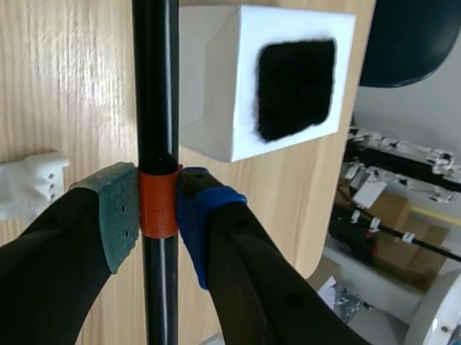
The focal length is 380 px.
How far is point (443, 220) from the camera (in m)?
1.990
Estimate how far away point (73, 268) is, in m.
0.081
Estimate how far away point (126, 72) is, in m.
0.296
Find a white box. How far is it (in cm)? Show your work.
Pixel: (222, 37)
Edge pixels: (267, 7), (267, 151)
Apparent span = 151 − 7 = 144 px
Actual span ≈ 11.0 cm
Distance from the camera = focal length × actual span / apparent span = 380 × 11.0 / 144 = 29.0 cm
